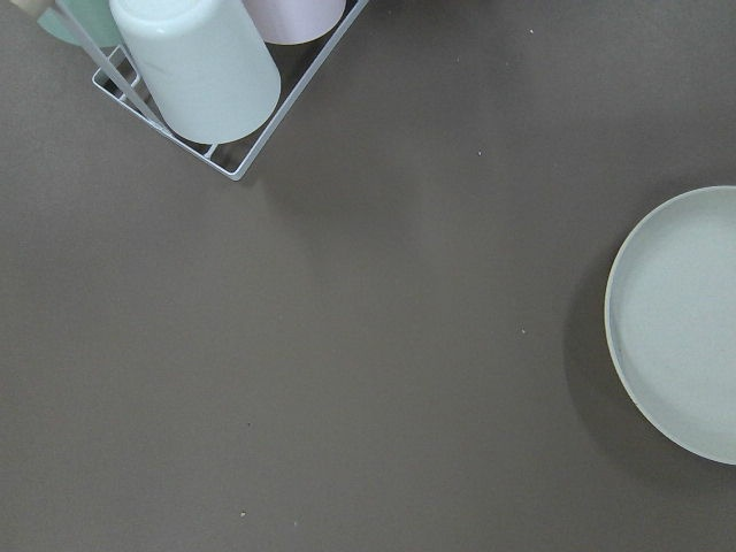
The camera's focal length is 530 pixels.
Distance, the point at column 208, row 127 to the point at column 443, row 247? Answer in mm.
Approximately 190 mm
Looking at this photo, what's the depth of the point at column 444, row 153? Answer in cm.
Approximately 41.6 cm
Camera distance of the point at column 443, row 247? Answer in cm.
Approximately 40.8 cm
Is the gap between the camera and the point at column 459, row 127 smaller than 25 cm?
No
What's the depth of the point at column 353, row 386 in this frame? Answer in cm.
Approximately 39.4 cm
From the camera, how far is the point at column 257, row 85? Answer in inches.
Approximately 12.0 in
